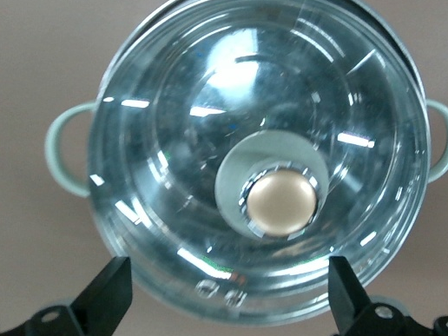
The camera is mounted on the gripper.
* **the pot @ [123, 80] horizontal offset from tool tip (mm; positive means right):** -75
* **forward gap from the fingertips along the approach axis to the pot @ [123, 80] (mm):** 67
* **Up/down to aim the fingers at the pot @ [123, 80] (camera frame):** up
